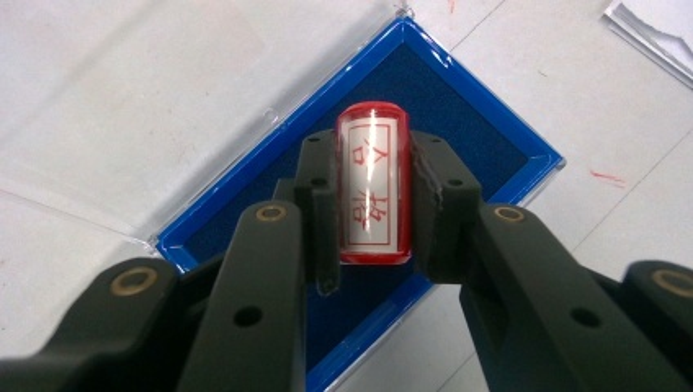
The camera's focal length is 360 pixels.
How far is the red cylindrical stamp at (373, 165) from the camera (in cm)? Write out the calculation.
Physical size ≈ 4.7 cm
Edges: (373, 102), (373, 263)
Size in the image = 263 − 102 = 161 px
Distance = focal length × physical size ÷ size in the image = 360 × 4.7 ÷ 161 = 10.5 cm
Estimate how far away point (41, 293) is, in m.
0.148
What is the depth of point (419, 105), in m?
0.135
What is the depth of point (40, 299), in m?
0.148
